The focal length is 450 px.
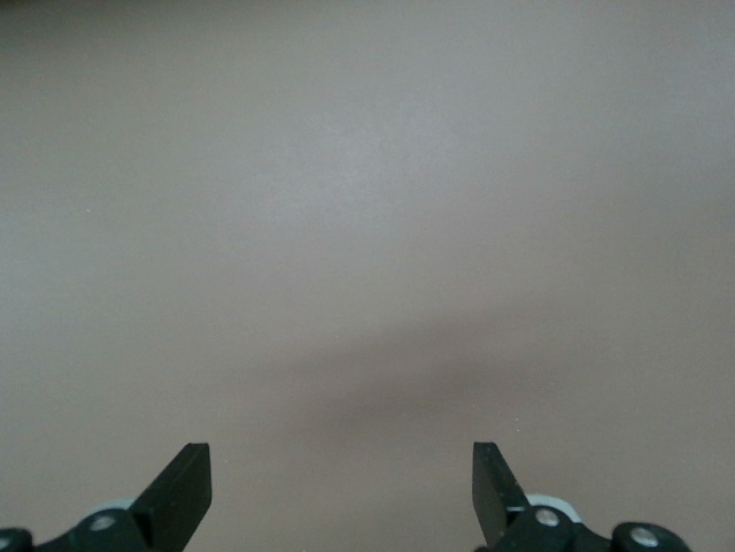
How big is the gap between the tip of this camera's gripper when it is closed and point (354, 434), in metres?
0.451

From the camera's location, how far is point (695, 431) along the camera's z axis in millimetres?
587

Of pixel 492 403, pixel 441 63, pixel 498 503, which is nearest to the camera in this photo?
pixel 498 503

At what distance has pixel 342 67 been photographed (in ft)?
1.762

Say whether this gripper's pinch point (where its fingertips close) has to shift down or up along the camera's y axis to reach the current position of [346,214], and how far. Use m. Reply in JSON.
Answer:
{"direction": "up", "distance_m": 0.146}

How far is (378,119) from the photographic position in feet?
1.783

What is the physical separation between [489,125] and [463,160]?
52mm

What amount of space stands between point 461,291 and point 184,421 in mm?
405

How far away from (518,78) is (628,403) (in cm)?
44.0

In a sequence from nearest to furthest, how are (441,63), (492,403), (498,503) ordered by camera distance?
(498,503) → (441,63) → (492,403)

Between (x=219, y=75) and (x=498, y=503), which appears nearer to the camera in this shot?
(x=498, y=503)

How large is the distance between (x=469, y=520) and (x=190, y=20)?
0.733 meters

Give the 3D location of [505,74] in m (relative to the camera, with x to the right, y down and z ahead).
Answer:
(0.163, -0.250, 0.535)

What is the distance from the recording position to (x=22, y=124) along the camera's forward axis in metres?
0.549

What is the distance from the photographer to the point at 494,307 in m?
0.570

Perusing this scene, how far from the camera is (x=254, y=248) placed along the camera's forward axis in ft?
1.852

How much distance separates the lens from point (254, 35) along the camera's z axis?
53.4cm

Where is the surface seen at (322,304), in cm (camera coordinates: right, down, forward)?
(-6.3, 3.0, 57.5)

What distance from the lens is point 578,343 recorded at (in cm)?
57.5

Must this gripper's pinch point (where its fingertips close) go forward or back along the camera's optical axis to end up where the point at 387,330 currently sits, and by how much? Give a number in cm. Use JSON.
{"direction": "forward", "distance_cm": 41.4}

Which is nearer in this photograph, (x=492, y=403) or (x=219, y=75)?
(x=219, y=75)

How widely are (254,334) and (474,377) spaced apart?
293mm

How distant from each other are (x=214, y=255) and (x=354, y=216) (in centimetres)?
18.5

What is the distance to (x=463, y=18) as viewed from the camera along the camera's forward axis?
530mm

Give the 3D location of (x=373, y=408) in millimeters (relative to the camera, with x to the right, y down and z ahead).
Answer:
(4, 169, 588)

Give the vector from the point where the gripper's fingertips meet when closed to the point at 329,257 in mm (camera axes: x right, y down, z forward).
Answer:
(-43, -93, 401)

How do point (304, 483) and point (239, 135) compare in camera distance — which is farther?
point (304, 483)
